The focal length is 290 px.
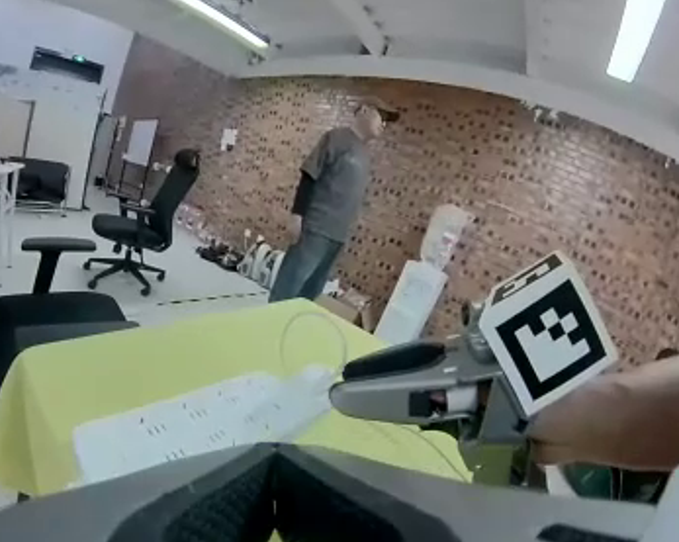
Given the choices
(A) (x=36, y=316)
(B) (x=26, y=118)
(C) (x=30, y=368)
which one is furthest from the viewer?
(B) (x=26, y=118)

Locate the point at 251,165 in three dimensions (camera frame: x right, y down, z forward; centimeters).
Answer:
(-108.6, -138.5, 360.0)

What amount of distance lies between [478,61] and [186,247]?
362.9cm

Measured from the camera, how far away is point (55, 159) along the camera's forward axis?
8.665ft

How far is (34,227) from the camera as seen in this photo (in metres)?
2.00

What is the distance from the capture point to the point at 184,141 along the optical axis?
430.9 cm

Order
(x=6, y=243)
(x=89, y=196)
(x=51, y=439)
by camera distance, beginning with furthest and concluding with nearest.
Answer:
(x=89, y=196)
(x=6, y=243)
(x=51, y=439)

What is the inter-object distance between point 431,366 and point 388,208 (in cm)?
270.6

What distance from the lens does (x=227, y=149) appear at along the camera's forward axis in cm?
381.7

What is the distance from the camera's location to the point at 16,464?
192 mm

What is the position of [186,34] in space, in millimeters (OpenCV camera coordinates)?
(-1679, -2985, 2802)

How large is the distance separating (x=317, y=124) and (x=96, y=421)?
3481 mm

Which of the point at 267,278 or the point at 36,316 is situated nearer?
the point at 36,316

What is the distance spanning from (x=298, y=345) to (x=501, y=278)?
233.4cm

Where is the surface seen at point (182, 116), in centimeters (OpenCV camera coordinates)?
(-256.8, -276.9, 436.8)

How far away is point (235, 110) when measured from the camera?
12.328 ft

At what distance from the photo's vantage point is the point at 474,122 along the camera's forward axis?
2.45 metres

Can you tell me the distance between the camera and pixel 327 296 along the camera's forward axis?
2.57m

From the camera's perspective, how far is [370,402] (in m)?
0.21

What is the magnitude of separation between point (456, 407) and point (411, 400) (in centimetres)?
3.1

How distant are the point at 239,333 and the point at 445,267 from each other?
238.4 centimetres

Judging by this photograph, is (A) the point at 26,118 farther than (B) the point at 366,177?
Yes

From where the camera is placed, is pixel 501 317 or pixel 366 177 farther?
pixel 366 177
